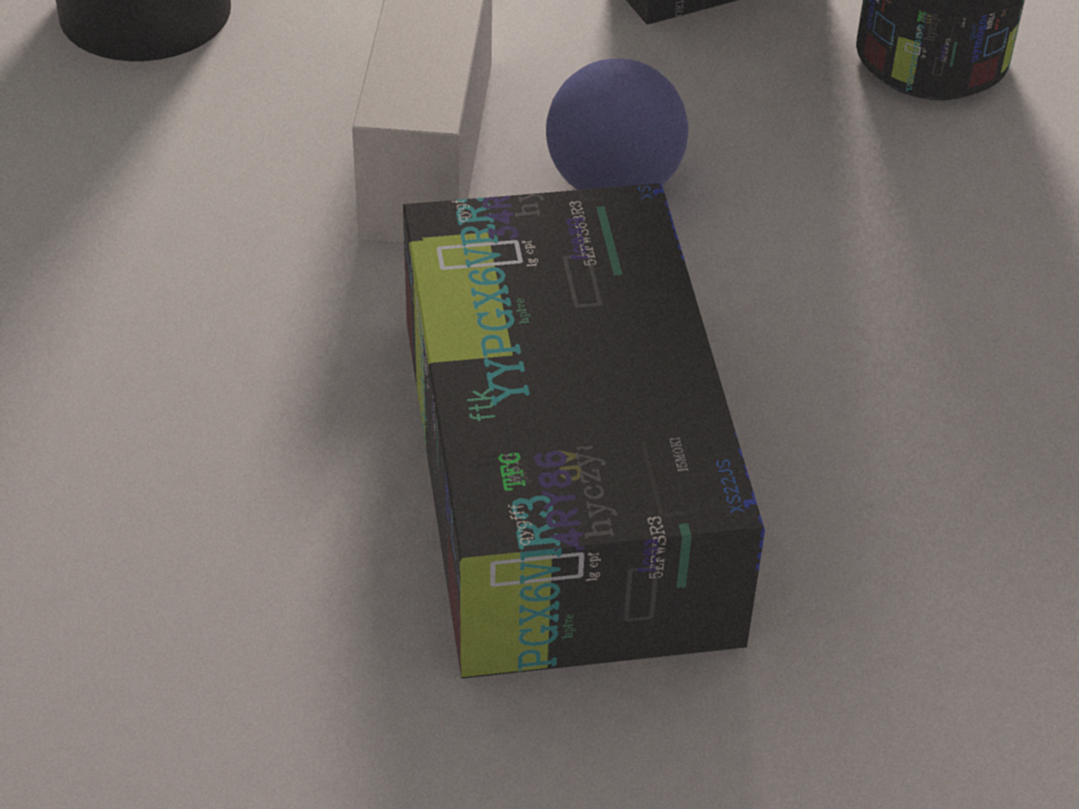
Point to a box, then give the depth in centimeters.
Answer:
[575, 432], 65.8 centimeters

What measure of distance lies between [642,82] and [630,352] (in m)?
0.155

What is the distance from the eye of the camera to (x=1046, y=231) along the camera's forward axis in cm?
82.4

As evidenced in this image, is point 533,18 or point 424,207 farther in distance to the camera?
point 533,18

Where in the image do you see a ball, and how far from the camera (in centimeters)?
(616, 126), 78.9 centimeters

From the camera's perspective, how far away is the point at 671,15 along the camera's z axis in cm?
91.7

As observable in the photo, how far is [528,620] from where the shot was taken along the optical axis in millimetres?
647

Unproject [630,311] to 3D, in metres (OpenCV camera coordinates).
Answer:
(0.031, -0.032, 0.698)

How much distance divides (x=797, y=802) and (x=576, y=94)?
29.9 cm

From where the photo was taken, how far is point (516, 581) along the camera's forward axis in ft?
2.073

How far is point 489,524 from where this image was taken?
63.1 cm

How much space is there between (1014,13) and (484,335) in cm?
30.8

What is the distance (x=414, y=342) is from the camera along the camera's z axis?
2.425 ft

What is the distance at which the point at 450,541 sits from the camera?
656 mm

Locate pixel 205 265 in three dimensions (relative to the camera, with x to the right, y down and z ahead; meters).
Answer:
(-0.130, -0.054, 0.799)

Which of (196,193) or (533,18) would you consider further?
(533,18)

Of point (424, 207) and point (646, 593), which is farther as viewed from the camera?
point (424, 207)

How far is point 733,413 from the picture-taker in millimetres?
750

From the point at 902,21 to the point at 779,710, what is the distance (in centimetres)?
33.2
